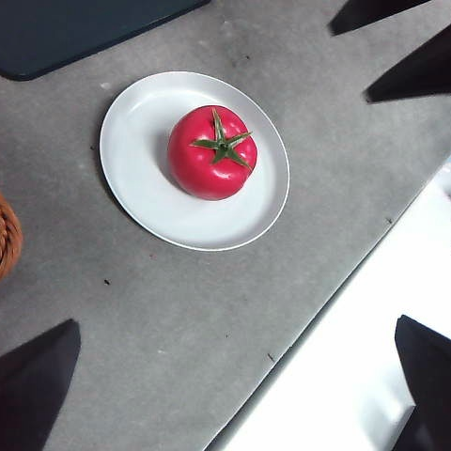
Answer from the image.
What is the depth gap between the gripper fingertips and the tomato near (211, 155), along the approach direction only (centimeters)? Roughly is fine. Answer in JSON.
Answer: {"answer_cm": 26}
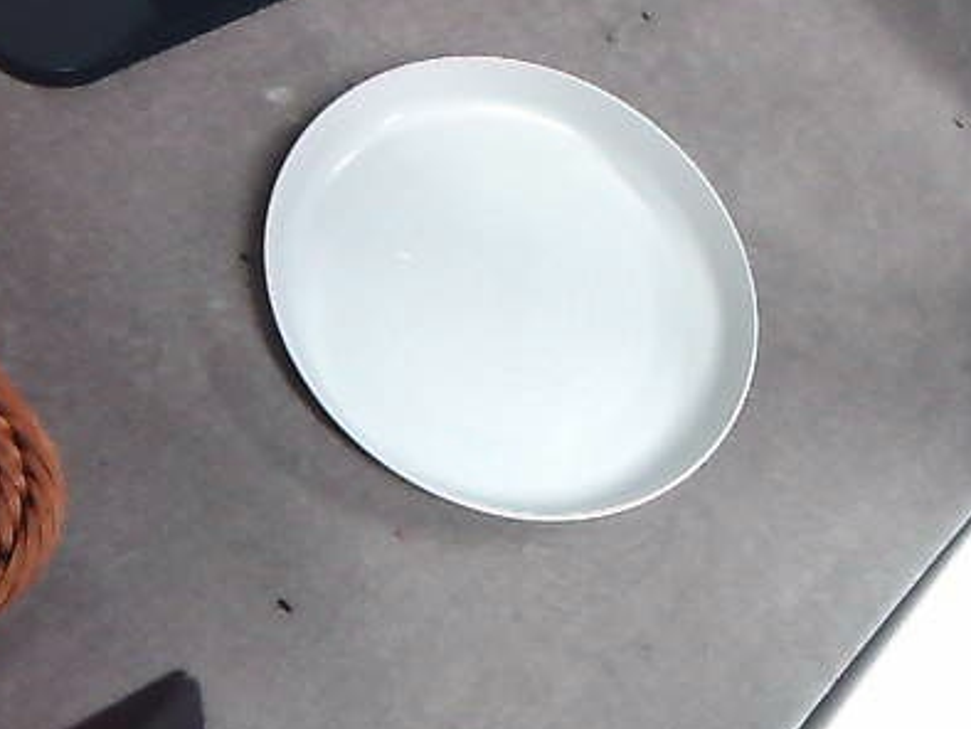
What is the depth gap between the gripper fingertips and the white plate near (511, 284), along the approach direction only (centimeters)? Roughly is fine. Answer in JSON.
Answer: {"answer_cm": 31}
